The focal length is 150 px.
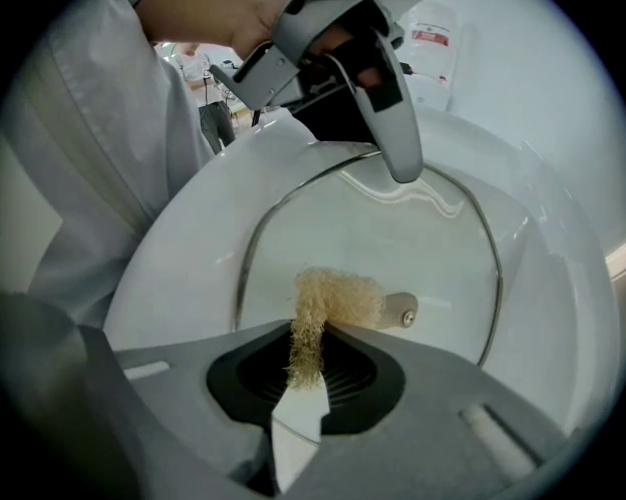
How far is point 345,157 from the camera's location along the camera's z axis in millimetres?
148

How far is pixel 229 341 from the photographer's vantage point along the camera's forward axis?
0.067 meters

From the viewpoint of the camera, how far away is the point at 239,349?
62 mm

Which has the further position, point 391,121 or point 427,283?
point 427,283

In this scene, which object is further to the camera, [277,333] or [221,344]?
[277,333]

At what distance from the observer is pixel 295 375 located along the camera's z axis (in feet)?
0.254

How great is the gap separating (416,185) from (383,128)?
10.4 cm

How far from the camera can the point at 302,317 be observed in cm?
9.7

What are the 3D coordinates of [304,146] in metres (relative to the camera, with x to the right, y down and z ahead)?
(-0.009, -0.115, 0.148)

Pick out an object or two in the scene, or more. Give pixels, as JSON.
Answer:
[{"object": "knob", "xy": [402, 311]}]

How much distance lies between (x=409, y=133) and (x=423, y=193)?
0.102 m

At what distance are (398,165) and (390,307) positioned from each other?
0.150 metres

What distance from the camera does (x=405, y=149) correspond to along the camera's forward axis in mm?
80

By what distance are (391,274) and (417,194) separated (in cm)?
9.9

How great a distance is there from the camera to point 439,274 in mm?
162

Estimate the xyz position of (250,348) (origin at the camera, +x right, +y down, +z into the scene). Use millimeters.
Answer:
(-31, 49, 64)

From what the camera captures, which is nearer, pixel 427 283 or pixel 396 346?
pixel 396 346

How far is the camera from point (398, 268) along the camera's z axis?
0.556 ft
